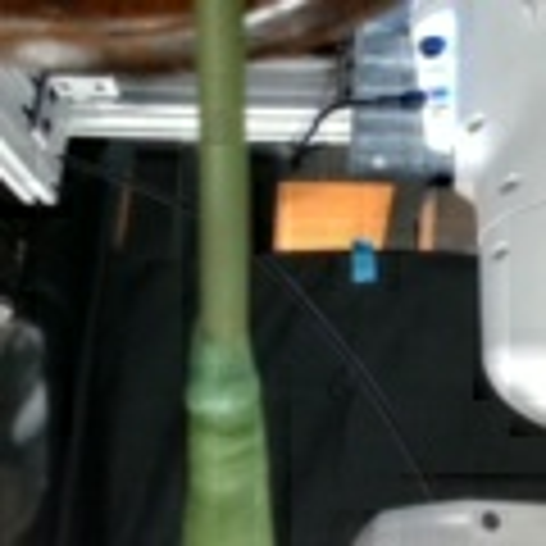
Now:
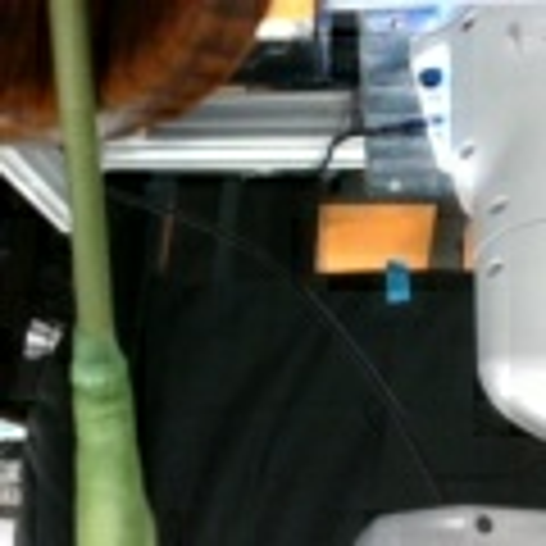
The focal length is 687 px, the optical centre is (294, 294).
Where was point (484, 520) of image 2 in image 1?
[489, 516]
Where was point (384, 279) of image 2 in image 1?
[348, 258]
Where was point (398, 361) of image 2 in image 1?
[362, 342]
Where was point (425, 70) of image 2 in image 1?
[426, 38]
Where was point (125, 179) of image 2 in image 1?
[80, 147]
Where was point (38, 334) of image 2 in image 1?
out of view
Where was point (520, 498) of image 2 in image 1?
[480, 478]
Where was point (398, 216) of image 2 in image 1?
[357, 195]
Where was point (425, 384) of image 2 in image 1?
[389, 365]
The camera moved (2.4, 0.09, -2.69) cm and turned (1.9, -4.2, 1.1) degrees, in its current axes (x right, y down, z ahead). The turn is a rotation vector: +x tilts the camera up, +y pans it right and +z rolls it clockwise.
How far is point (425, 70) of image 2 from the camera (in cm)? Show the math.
In image 1: (426, 38)
Lens distortion: small
With the camera's turn undone = (426, 38) rotated by (-1.9, 4.2, -1.1) degrees = (472, 57)
Disparity in x = 472 − 425 = 47 px
Pixels from centre = 472 − 294 = 178 px
Depth = (focal length × move right − pixels from centre × move ahead) ÷ disparity = (687 × 2.4 − 178 × (-2.69)) ÷ 47 = (1648.8 − (-478.82)) ÷ 47 = 2127.62 ÷ 47 = 45.3 cm
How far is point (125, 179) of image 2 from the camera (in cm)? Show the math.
In image 1: (80, 147)
Lens distortion: small
With the camera's turn undone = (80, 147) rotated by (-1.9, 4.2, -1.1) degrees = (133, 177)
Disparity in x = 133 − 125 = 8 px, too small to triangulate
Depth by eye ≈ 127.6 cm
